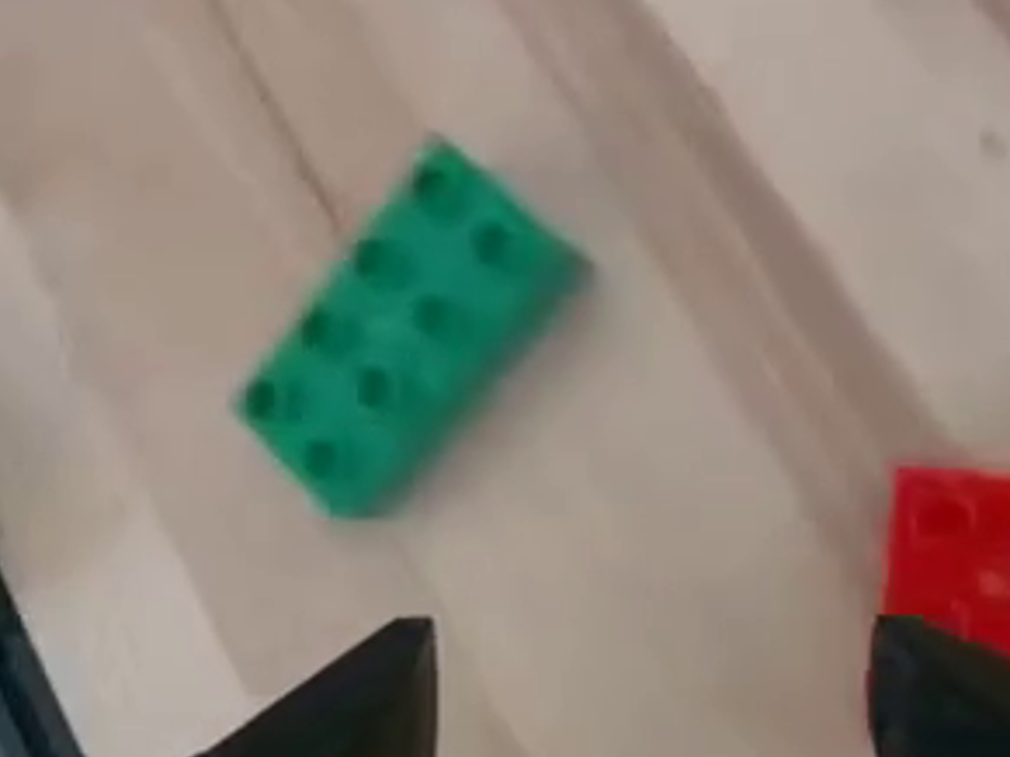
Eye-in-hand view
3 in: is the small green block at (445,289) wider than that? No
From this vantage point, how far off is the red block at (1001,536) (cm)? 16.6 cm
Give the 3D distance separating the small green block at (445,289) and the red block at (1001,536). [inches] 3.9 in
